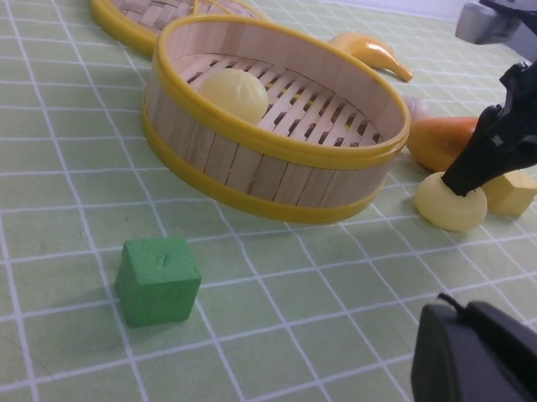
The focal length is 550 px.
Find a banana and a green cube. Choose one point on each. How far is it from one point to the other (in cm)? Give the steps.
Banana: at (354, 43), depth: about 66.2 cm
Green cube: at (157, 278), depth: about 27.8 cm
Offset in the image plane: about 29.3 cm
Depth offset = 66.2 - 27.8 = 38.4 cm
Distance = sqrt(offset in the image plane^2 + depth offset^2) = sqrt(29.3^2 + 38.4^2) = 48.3 cm
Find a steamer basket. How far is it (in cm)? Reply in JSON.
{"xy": [295, 169], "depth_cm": 37.4}
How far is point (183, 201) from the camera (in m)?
0.38
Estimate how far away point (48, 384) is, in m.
0.25
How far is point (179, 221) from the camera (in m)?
0.37
